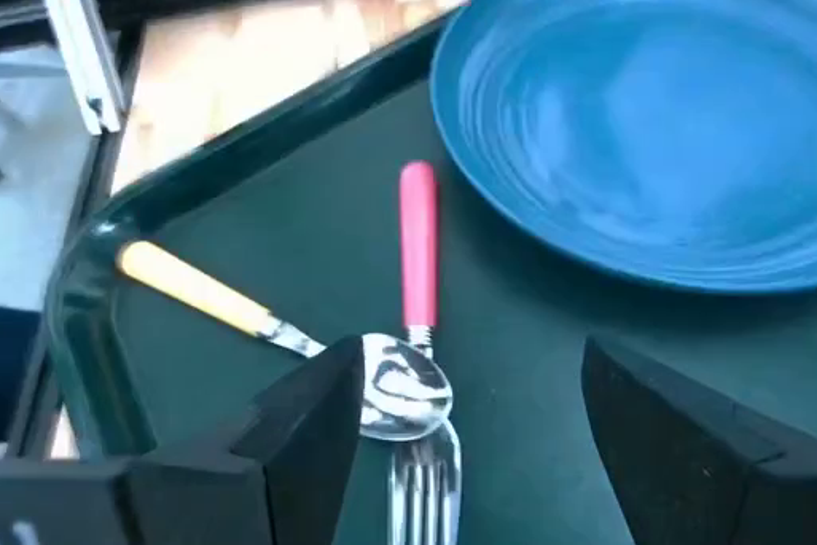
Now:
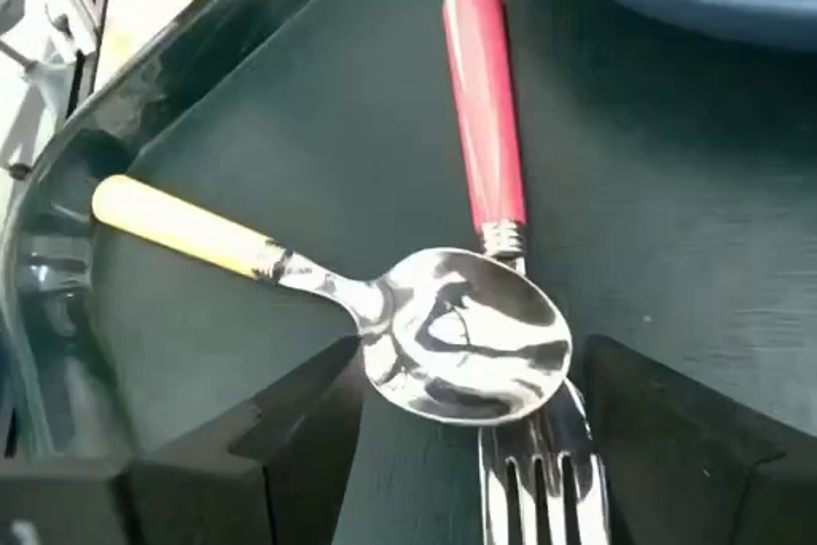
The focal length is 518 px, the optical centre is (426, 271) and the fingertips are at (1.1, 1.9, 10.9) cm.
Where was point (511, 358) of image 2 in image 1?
[421, 402]
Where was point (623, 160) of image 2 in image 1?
[494, 299]
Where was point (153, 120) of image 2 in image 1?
[175, 204]
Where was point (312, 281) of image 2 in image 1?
[294, 342]
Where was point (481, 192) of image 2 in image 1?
[412, 303]
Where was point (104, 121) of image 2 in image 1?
[144, 199]
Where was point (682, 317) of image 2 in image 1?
[516, 394]
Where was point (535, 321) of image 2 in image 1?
[434, 385]
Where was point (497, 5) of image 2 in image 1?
[435, 185]
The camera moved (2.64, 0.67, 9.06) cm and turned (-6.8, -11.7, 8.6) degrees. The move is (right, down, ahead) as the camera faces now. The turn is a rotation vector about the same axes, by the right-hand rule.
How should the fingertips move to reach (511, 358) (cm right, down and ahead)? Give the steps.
Match in image 1: (421, 402)
Lens distortion: small
With the camera's turn undone = (421, 402) rotated by (6.8, 11.7, -8.6) degrees = (542, 332)
Shift in x = 542 - 511 = 31 px
Pixels from centre = 542 - 426 = 116 px
Depth = (focal length · move right - pixels from centre · move ahead) / shift = (518 · 2.64 - 116 · 9.06) / 31 = (1367.52 - 1050.96) / 31 = 316.56 / 31 = 10.2 cm
Right of the camera = (x - centre x) · depth / focal length = (511 - 426) · 10.2 / 518 = 1.7 cm
Down from the camera = (y - centre y) · depth / focal length = (358 - 271) · 10.2 / 518 = 1.7 cm
Offset = (right, down, depth) - fingertips = (1.7, 1.7, 10.2) - (1.1, 1.9, 10.9) = (0.6, -0.2, -0.7) cm
Between the fingers? yes
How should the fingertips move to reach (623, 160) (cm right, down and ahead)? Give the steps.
Match in image 1: (494, 299)
Lens distortion: small
With the camera's turn undone = (494, 299) rotated by (6.8, 11.7, -8.6) degrees = (605, 218)
Shift in y = 218 - 160 = 58 px
Pixels from centre = 218 - 271 = -53 px
Depth = (focal length · move down - pixels from centre · move ahead) / shift = (518 · 0.67 - (-53) · 9.06) / 58 = (347.06 - (-480.18)) / 58 = 827.24 / 58 = 14.3 cm
Right of the camera = (x - centre x) · depth / focal length = (623 - 426) · 14.3 / 518 = 5.4 cm
Down from the camera = (y - centre y) · depth / focal length = (160 - 271) · 14.3 / 518 = -3.1 cm
Offset = (right, down, depth) - fingertips = (5.4, -3.1, 14.3) - (1.1, 1.9, 10.9) = (4.3, -5.0, 3.4) cm
Between the fingers? no
